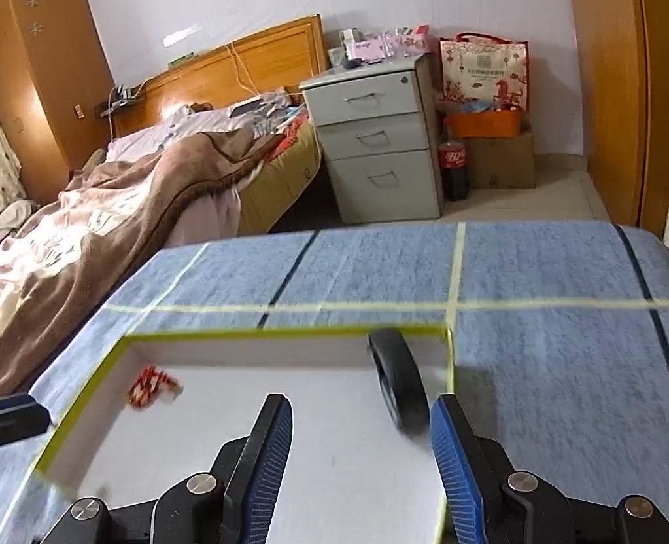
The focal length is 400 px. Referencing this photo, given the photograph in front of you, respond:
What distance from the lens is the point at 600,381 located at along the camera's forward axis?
19.5 cm

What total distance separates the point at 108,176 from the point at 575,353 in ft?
6.360

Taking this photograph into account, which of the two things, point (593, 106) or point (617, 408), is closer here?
point (617, 408)

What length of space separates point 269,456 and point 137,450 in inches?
8.68

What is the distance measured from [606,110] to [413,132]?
2.101 feet

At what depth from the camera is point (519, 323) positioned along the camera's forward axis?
0.834 feet

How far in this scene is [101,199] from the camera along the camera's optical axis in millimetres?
1315

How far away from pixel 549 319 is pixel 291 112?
1.482 metres

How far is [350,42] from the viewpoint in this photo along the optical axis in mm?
1512

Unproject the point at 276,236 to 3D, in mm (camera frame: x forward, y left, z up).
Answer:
(462, 66, 41)

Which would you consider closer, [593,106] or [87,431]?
[87,431]

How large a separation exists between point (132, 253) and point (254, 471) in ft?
2.559

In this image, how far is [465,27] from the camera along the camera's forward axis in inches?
53.66

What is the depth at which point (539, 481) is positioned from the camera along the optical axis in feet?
0.223

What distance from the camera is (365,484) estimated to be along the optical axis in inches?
7.50

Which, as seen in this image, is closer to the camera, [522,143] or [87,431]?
[87,431]

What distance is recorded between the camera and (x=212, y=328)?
350 mm

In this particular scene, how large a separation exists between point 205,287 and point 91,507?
0.363 metres

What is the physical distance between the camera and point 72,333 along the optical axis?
0.597 metres

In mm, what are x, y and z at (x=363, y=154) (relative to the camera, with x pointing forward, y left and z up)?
(1368, -99, 413)

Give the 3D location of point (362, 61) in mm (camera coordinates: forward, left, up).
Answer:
(1367, -95, 795)

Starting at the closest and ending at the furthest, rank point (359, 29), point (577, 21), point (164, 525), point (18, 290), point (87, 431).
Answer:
point (164, 525)
point (87, 431)
point (18, 290)
point (577, 21)
point (359, 29)

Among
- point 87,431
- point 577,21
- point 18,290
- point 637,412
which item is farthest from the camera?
point 577,21
